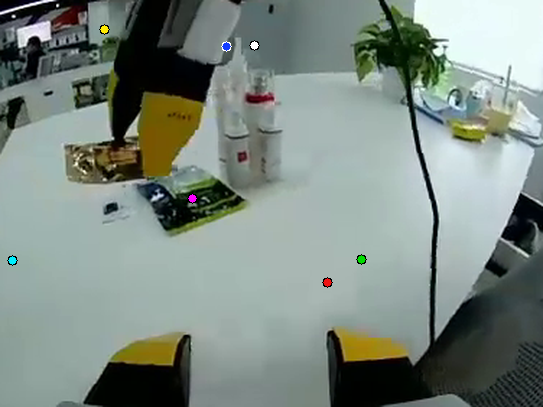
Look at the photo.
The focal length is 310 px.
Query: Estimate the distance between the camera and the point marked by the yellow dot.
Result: The depth is 4.572 meters.
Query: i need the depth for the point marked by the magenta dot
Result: Maybe 0.411 meters.
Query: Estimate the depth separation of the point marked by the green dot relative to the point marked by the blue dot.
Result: By about 0.199 meters.
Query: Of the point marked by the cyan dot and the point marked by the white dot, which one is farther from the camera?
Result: The point marked by the white dot sits farther back.
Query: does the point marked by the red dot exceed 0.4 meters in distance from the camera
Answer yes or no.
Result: No.
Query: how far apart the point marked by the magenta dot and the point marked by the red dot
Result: About 0.219 meters, straight-line.
